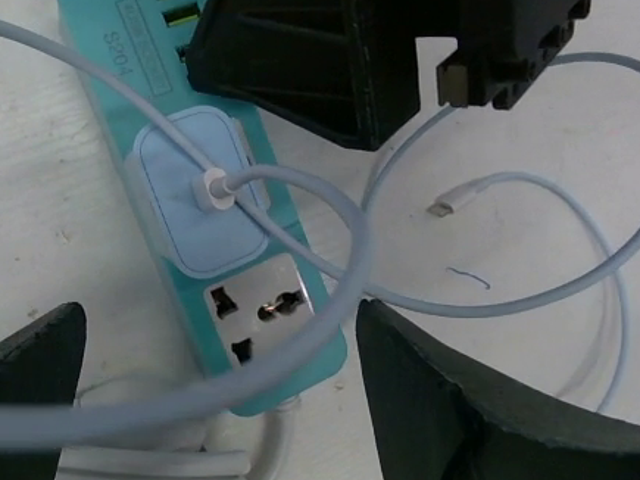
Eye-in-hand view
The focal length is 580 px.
[request] Does the end effector have to travel left to line up with the teal power strip at (320, 364)? True or false?
[reply] false
[request] Tell me the distance from the viewpoint to the pale blue plug at (205, 209). (Unit: inches) Tell me briefly.
[reply] About 7.1 in from the camera.
[request] How far does the pale blue plug at (205, 209) sit to either side of the jaws (inches)? Tell me briefly.
[reply] Close to 0.3 in left.
[request] Along the approach direction, how far must the gripper still advance to reach the teal power strip at (320, 364) (inches)? Tell me briefly.
[reply] About 0.6 in.
